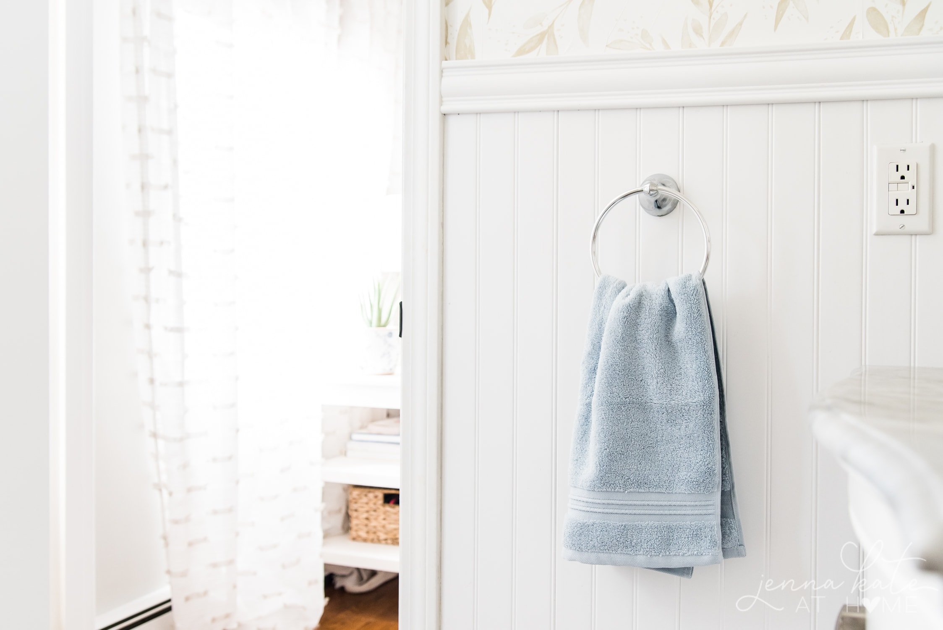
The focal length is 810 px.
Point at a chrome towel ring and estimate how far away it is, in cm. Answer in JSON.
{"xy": [654, 206], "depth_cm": 107.5}
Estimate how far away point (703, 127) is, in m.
1.069
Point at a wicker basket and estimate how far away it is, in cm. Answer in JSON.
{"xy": [374, 515], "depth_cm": 214.6}
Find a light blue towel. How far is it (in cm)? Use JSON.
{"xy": [651, 436], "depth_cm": 100.0}
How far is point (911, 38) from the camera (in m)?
1.000
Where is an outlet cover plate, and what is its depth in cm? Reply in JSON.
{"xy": [922, 189], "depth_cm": 101.2}
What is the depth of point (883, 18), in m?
1.021
